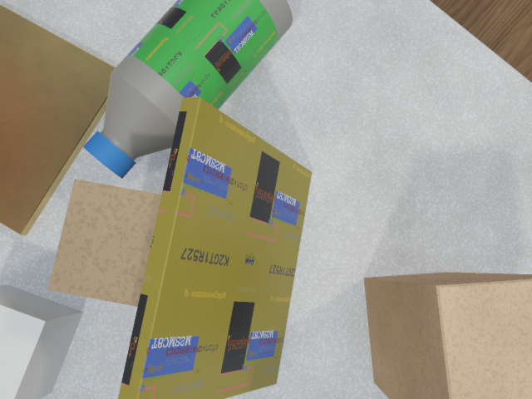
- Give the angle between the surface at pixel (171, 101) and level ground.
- 33 deg.
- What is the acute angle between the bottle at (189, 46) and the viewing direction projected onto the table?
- 39 deg.
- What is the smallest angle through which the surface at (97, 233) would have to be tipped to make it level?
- 0 deg.
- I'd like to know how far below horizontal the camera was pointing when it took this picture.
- 82 deg.
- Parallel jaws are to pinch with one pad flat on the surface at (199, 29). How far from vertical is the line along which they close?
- 5 deg.
